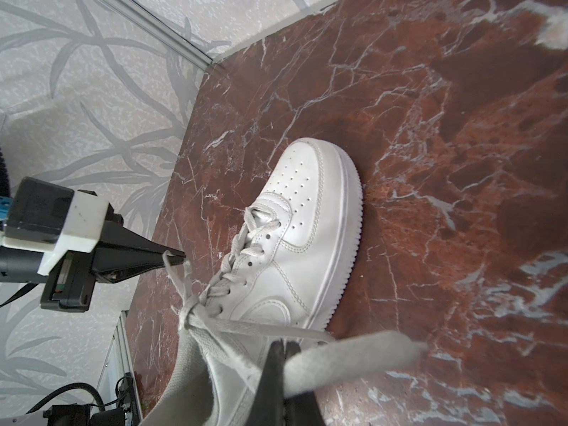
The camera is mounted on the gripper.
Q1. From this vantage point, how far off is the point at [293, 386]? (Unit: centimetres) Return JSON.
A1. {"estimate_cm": 6.9}

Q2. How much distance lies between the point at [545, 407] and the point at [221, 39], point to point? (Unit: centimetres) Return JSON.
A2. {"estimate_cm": 71.8}

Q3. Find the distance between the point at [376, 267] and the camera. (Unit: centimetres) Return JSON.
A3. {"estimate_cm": 19.9}

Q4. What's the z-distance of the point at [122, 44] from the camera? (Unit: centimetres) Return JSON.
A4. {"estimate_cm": 58.0}

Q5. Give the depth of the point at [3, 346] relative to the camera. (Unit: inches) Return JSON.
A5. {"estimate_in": 22.7}

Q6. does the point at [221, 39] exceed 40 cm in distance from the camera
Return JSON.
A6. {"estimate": true}

